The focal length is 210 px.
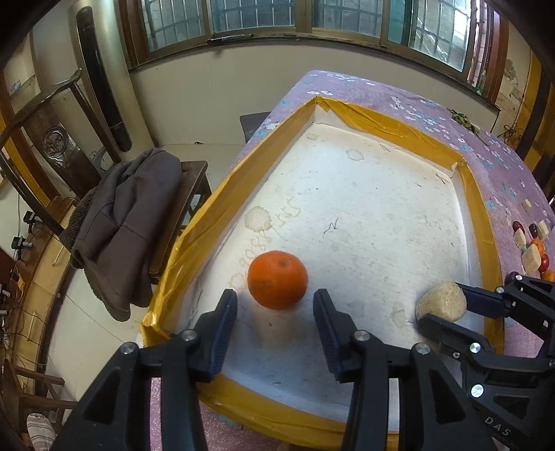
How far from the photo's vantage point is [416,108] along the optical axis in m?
0.372

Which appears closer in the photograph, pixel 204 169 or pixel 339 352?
pixel 339 352

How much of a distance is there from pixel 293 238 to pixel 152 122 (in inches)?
76.97

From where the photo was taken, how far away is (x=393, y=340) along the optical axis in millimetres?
115

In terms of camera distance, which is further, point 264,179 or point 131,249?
point 131,249

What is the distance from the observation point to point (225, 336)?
3.41 inches

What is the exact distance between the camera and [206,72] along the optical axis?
1046 mm

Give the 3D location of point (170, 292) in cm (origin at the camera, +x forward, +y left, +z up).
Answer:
(9.6, 5.2, -2.7)

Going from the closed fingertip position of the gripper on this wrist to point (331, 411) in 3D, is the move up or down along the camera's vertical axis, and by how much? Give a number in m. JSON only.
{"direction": "down", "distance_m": 0.067}

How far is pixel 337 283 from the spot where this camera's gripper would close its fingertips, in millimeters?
45

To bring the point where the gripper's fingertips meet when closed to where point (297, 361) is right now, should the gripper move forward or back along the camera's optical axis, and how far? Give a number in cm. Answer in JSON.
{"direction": "back", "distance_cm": 2.0}

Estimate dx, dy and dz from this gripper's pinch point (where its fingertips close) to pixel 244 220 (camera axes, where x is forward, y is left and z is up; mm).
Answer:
(35, 23, 49)

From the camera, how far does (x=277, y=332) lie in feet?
0.396

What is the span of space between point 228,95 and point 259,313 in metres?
1.502

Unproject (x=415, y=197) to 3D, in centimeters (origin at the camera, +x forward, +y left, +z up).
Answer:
(18.9, -15.1, 4.5)

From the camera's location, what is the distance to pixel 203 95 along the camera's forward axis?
1205mm

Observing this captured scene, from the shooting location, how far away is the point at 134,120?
1.191 meters

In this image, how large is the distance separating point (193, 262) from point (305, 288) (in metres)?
0.068

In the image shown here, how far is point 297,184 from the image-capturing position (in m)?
0.190

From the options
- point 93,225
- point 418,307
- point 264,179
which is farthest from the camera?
point 93,225

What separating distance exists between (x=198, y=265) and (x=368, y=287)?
0.380ft

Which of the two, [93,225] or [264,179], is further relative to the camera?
[93,225]

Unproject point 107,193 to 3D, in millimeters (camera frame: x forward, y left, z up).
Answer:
(458, 473, 129)

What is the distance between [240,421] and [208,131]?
69.22 inches

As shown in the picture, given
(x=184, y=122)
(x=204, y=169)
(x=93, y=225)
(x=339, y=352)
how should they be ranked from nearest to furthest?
(x=339, y=352)
(x=93, y=225)
(x=204, y=169)
(x=184, y=122)

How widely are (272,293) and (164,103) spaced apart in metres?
1.820

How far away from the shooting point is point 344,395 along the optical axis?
0.320ft
